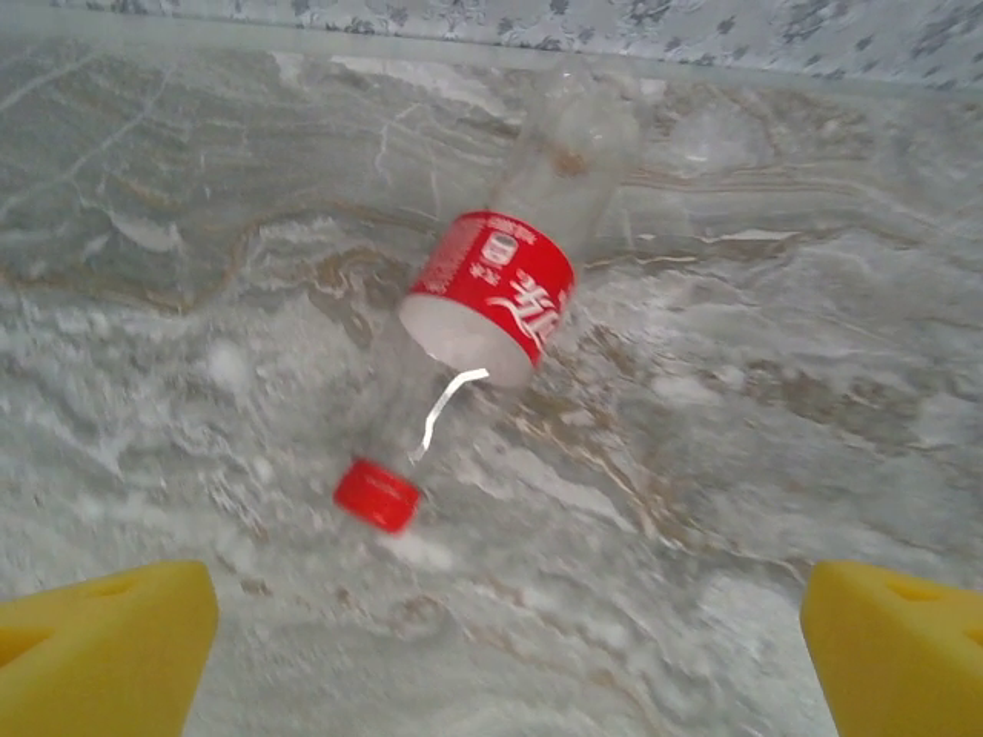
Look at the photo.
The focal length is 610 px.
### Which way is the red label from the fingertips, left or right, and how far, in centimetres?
Left: 0.5 cm

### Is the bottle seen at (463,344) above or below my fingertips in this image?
Above

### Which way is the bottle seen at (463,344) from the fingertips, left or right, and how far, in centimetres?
Left: 1.7 cm

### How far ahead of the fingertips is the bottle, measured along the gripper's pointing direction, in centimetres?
About 14.2 cm

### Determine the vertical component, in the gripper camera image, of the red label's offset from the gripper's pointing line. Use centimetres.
Up: 0.8 cm

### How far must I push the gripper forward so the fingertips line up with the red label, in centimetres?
About 15.7 cm

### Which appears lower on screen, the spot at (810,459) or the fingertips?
The fingertips

